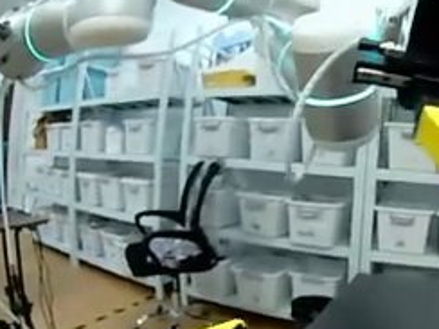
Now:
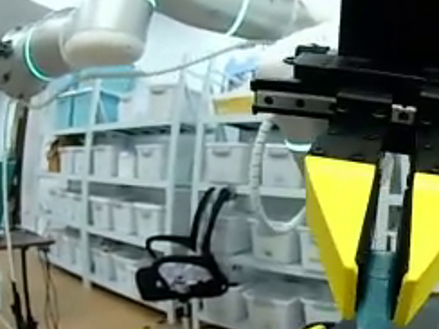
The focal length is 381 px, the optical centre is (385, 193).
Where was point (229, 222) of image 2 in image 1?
[217, 195]
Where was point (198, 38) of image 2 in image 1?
[187, 15]
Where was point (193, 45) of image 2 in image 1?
[181, 21]
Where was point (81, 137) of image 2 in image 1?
[68, 113]
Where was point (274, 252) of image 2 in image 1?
[262, 226]
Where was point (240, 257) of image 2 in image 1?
[228, 231]
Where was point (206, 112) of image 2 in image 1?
[194, 86]
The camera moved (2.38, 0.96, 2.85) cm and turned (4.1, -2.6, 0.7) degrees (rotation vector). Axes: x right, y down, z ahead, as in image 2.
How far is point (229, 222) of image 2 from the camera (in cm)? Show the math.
In image 1: (217, 195)
Lens distortion: too large to triangulate
Estimated depth ≈ 205.0 cm
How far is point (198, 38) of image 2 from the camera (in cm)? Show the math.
In image 1: (187, 15)
Lens distortion: too large to triangulate
Estimated depth ≈ 280.5 cm
